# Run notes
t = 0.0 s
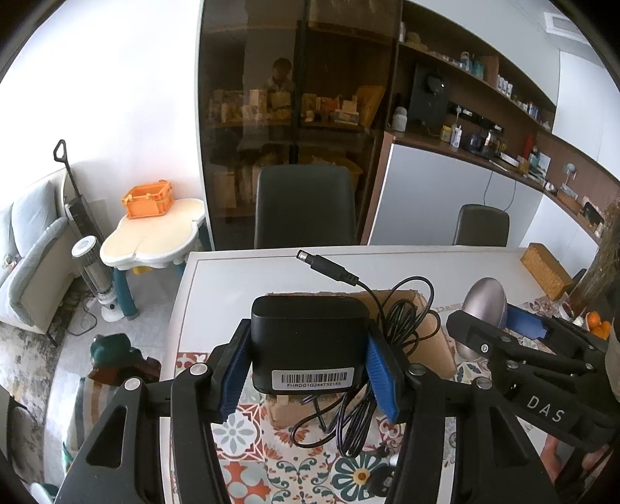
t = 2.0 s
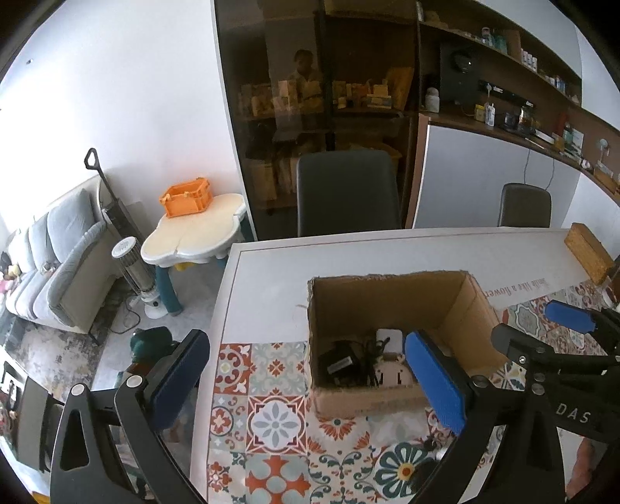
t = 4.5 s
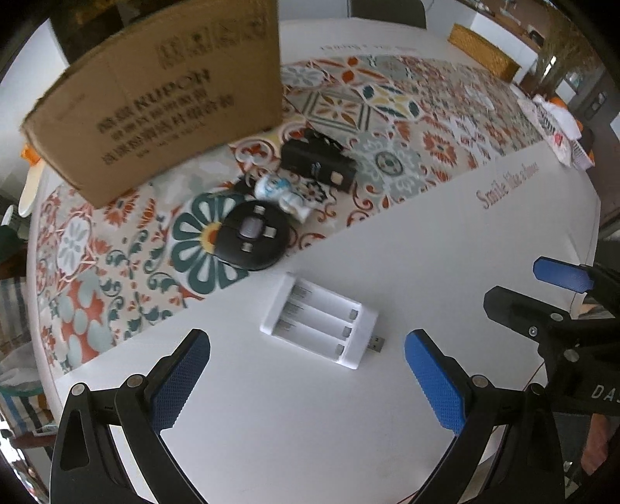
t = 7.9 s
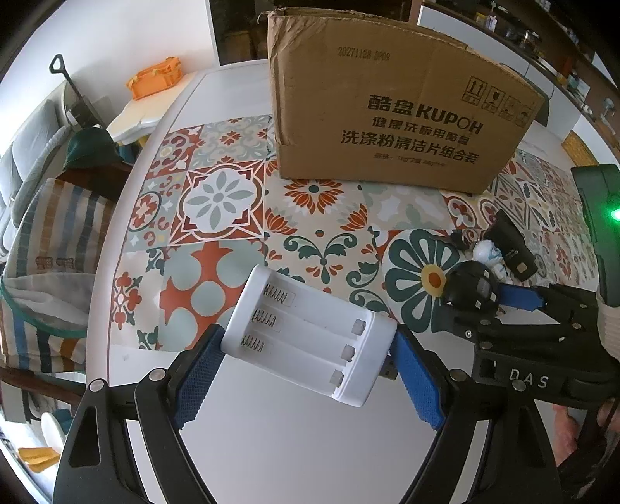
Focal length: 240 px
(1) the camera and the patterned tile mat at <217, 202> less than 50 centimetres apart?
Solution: Yes
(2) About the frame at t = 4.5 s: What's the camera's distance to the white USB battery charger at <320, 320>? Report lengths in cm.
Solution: 16.8 centimetres, roughly.
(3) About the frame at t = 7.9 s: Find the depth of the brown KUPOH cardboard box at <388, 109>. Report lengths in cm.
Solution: Roughly 13.9 centimetres.
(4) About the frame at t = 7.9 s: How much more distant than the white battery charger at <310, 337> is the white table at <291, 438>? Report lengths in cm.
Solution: 2.4 centimetres.
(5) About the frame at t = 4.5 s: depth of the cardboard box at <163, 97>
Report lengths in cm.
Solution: Approximately 12.8 centimetres.
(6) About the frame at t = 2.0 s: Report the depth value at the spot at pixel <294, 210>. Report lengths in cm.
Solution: Its depth is about 127.6 centimetres.
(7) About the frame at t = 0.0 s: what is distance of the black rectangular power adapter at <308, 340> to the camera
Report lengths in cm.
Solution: The depth is 9.8 centimetres.
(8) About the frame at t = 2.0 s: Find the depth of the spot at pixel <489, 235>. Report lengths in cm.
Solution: It's roughly 57.2 centimetres from the lens.
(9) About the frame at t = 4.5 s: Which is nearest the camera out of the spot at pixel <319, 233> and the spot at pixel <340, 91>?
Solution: The spot at pixel <319, 233>, it seems.
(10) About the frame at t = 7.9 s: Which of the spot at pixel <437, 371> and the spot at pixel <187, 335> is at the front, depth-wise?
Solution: The spot at pixel <437, 371> is in front.
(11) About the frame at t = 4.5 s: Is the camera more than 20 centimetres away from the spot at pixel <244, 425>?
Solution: No
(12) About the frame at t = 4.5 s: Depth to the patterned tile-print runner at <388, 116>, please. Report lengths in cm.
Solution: Its depth is about 24.5 centimetres.
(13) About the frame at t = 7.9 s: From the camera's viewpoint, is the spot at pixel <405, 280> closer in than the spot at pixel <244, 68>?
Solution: Yes
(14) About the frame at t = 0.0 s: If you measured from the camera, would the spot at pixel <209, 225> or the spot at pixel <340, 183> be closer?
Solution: That would be the spot at pixel <340, 183>.
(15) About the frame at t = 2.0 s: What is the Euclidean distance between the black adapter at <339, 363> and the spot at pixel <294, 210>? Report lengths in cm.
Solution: Looks like 105.8 centimetres.
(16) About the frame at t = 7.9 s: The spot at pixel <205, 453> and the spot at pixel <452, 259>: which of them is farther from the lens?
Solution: The spot at pixel <452, 259>, by depth.
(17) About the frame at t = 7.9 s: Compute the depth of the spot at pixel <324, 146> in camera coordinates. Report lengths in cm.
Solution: Depth: 17.5 centimetres.
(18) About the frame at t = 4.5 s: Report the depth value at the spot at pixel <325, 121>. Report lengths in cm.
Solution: 23.4 centimetres from the camera.
